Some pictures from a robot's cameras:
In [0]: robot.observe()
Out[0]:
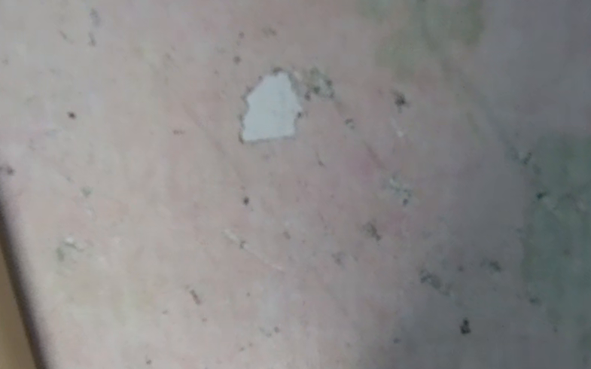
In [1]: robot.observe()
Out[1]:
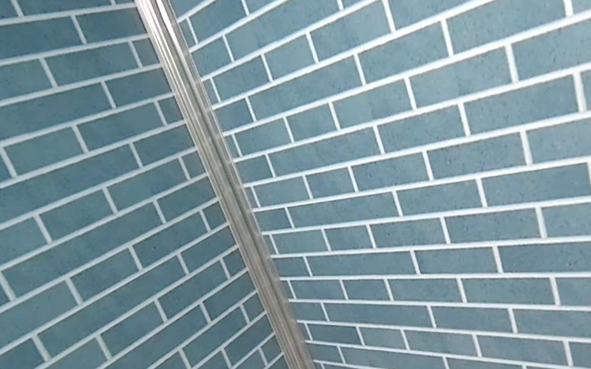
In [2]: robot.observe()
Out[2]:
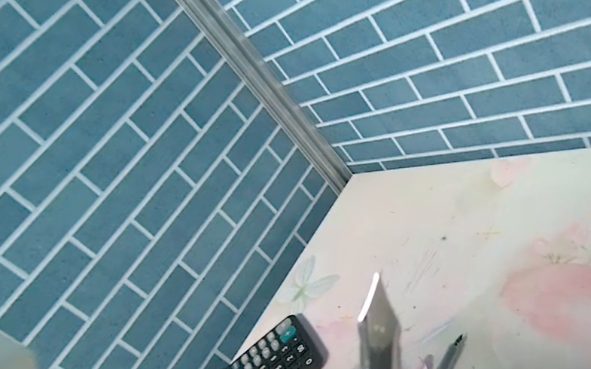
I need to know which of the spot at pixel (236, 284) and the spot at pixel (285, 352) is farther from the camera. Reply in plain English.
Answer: The spot at pixel (236, 284).
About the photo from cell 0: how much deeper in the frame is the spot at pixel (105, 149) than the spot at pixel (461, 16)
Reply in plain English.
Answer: It's 2.2 cm farther away.
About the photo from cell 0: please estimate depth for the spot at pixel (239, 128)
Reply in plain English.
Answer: Somewhere near 9.2 cm.
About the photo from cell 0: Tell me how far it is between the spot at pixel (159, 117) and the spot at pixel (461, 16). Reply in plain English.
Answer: About 5.4 cm, straight-line.
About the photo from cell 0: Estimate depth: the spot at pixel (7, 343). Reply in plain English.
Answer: I'd say 10.6 cm.
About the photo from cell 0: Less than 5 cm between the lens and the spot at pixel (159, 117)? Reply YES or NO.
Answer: NO
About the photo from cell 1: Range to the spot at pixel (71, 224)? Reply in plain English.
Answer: It's about 72.3 cm away.
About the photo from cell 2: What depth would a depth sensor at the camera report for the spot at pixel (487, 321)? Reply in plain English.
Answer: Looks like 45.3 cm.
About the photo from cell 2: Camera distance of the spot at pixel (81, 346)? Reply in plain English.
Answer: 67.6 cm.
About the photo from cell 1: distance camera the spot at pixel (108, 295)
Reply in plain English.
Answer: Around 73.7 cm.
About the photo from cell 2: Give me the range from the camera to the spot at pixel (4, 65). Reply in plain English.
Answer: That's 66.3 cm.
